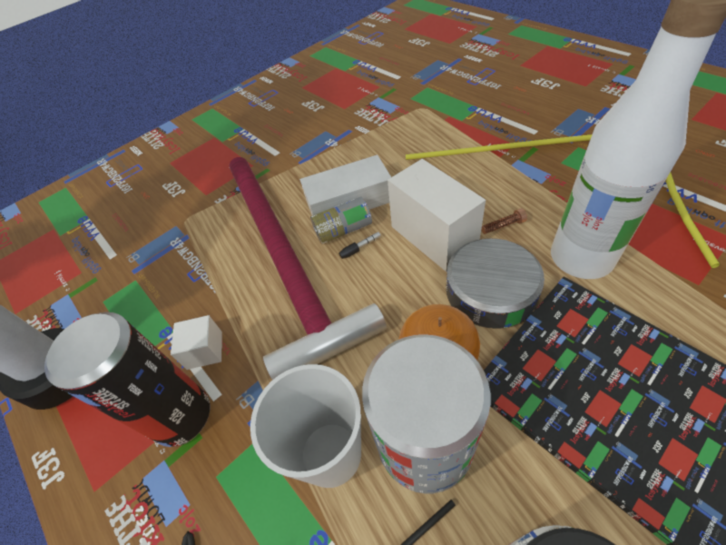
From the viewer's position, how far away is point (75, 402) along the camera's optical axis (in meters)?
0.39

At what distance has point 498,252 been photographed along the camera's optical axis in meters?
0.39

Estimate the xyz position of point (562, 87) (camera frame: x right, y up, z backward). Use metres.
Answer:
(0.288, 0.267, -0.600)

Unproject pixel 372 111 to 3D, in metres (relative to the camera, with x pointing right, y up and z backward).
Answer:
(0.014, 0.241, -0.621)

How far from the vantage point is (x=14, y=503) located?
1.06 meters

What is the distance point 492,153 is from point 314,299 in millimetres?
306

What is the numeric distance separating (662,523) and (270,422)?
26.4 cm

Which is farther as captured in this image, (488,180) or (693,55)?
(488,180)

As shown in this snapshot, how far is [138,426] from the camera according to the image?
0.991ft

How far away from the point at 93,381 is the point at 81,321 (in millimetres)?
47

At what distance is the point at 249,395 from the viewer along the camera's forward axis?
0.37m

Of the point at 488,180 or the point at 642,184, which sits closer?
the point at 642,184

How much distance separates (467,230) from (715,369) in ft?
0.73

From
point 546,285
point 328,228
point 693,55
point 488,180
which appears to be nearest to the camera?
point 693,55

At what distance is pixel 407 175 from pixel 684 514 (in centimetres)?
33.7

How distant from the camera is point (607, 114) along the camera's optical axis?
306mm

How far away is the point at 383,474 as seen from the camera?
1.036ft

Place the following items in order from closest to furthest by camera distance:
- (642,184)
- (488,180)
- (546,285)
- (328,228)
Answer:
(642,184) → (546,285) → (328,228) → (488,180)

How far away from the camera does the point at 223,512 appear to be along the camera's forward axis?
31.4 centimetres

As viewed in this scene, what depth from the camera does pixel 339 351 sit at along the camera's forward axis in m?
0.37

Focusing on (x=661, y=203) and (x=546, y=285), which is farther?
(x=661, y=203)

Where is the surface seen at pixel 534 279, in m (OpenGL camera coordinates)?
(0.150, -0.006, -0.365)

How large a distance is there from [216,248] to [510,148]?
38.3 cm
